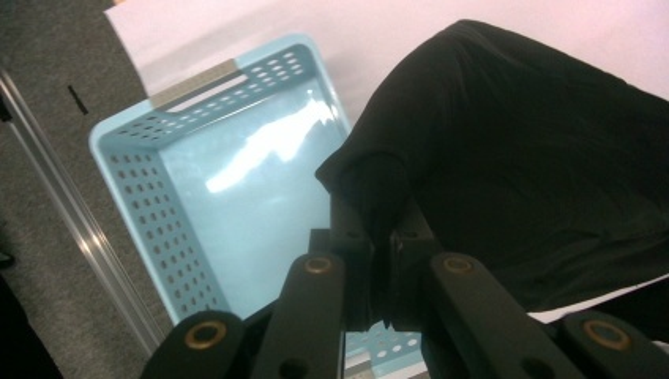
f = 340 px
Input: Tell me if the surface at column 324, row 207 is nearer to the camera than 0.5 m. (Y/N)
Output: Y
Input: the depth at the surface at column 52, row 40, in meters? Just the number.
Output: 1.020
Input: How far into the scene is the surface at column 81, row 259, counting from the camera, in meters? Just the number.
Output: 1.040
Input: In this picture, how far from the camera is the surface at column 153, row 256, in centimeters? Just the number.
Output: 30.2
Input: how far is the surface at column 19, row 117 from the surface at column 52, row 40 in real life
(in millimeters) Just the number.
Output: 251
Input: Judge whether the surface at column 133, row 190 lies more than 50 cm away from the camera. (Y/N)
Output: N
